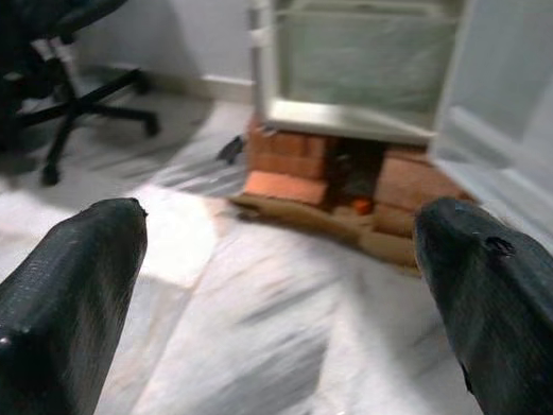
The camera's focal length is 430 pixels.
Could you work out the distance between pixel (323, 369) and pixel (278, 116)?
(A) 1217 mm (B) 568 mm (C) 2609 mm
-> B
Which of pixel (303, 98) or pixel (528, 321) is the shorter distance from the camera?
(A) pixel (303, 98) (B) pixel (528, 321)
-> B
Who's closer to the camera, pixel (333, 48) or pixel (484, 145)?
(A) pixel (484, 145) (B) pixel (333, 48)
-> A
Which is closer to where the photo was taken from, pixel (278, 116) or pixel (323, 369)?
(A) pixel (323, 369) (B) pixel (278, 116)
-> A
